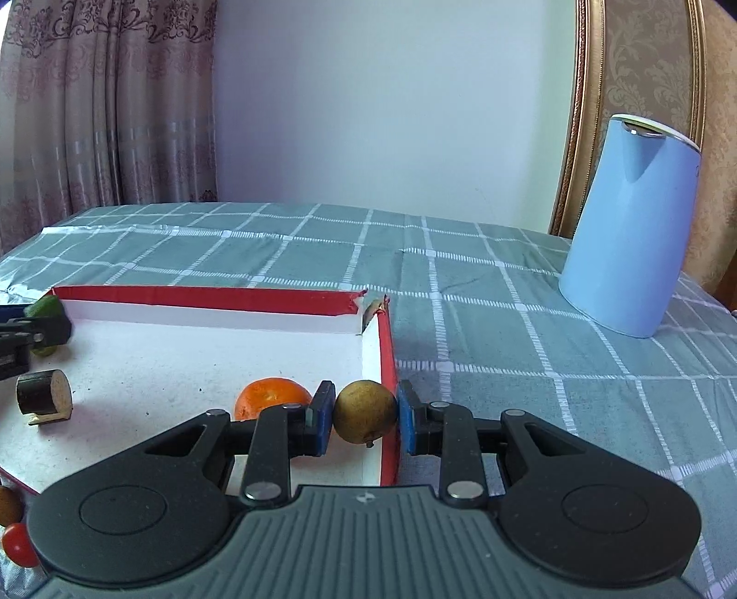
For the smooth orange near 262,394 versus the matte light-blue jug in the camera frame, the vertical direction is down.
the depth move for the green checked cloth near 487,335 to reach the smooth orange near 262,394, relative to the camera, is closer
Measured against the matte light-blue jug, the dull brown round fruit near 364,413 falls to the left in the image.
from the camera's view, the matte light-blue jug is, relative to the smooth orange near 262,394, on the right.
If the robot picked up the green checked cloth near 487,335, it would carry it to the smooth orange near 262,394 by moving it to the left in the frame.
